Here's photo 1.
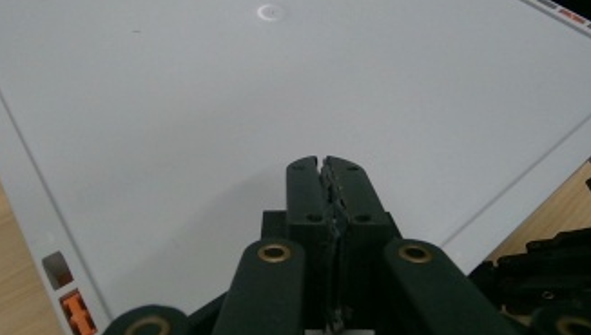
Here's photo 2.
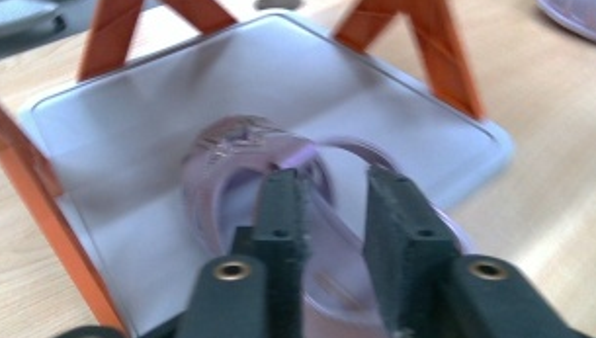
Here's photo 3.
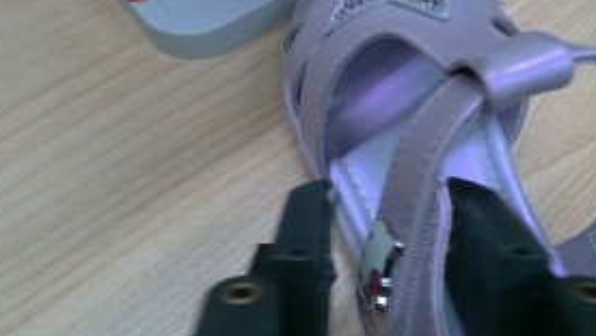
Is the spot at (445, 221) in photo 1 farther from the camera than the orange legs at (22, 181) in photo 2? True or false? False.
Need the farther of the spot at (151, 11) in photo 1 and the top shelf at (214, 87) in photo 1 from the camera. The spot at (151, 11) in photo 1.
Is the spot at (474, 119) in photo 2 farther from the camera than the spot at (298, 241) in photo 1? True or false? True.
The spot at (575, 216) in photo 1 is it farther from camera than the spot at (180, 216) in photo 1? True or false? True.
